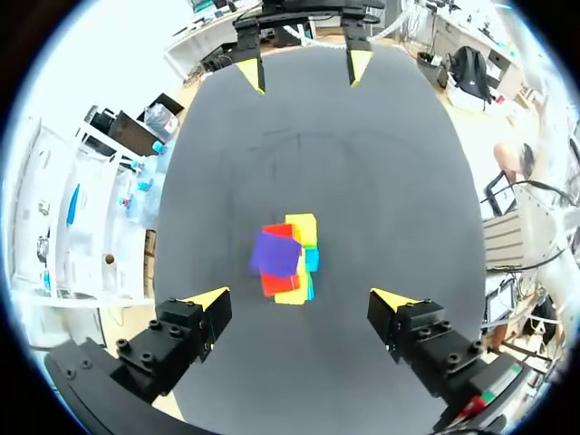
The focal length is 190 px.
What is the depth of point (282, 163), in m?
0.32
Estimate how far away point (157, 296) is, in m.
0.32
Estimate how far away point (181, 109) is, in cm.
157.3
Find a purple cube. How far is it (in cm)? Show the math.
Location: (276, 254)
Edge pixels: (253, 251), (297, 260)
Span in the image = sqrt((297 - 253)^2 + (260 - 251)^2) = 45 px
Real span ≈ 3.4 cm
Depth = focal length * real span / span in the image = 190 * 3.4 / 45 = 14.4 cm
